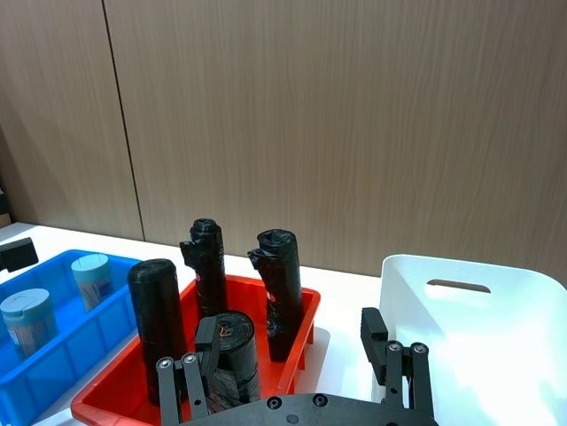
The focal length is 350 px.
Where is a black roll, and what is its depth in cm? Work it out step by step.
Location: (152, 279)
Opposite edges: (139, 334), (183, 327)
Size in the image = √((183 - 139)² + (334 - 327)²) = 45 px
True size ≈ 4.2 cm
Distance from the camera = focal length · true size / size in the image = 350 · 4.2 / 45 = 32.7 cm
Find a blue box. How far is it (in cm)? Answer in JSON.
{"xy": [32, 382], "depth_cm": 34.8}
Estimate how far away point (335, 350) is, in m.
0.458
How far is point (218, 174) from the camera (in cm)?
64.6
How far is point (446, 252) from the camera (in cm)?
57.2
